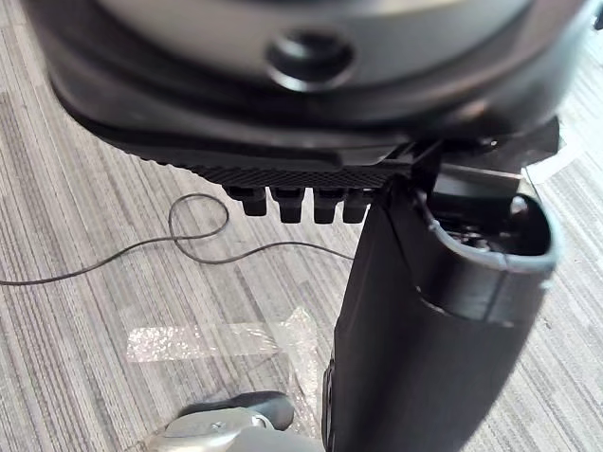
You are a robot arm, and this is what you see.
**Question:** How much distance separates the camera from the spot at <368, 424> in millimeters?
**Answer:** 70

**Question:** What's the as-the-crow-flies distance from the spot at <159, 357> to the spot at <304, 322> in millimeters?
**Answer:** 298

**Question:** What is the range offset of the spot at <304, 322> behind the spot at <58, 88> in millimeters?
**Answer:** 553

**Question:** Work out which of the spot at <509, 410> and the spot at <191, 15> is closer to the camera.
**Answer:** spot at <191, 15>

